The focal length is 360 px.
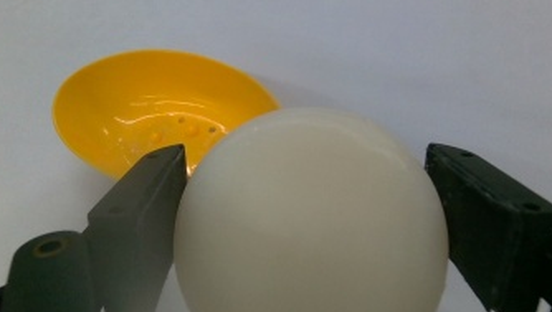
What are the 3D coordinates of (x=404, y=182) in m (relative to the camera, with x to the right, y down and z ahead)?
(0.027, 0.006, 0.076)

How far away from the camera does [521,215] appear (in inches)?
2.47

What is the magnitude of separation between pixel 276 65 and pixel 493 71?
140 mm

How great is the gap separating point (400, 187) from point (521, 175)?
15.8cm

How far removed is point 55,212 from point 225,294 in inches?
7.32

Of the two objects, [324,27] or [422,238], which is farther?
[324,27]

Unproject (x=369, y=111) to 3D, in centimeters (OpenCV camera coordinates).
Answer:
(5.8, -2.8, 22.3)

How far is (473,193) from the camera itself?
0.243 feet

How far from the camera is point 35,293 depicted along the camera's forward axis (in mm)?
52

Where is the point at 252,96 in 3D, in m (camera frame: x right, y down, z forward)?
(-0.012, -0.030, 0.179)

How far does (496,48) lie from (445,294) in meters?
0.164

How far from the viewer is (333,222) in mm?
71

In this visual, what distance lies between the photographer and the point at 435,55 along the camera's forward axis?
9.34 inches

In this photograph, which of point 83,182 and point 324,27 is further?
point 324,27

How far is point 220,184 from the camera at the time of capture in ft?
0.252

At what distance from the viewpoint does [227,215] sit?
0.243ft

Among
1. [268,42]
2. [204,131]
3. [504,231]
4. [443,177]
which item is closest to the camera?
[504,231]

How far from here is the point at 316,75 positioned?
24.1cm

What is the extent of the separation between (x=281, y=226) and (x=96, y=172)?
0.190 m

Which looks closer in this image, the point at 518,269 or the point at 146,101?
the point at 518,269

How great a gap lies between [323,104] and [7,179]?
8.24 inches

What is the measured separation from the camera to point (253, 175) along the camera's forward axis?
75mm

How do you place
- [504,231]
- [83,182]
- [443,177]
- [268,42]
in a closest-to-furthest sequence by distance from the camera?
[504,231] → [443,177] → [83,182] → [268,42]
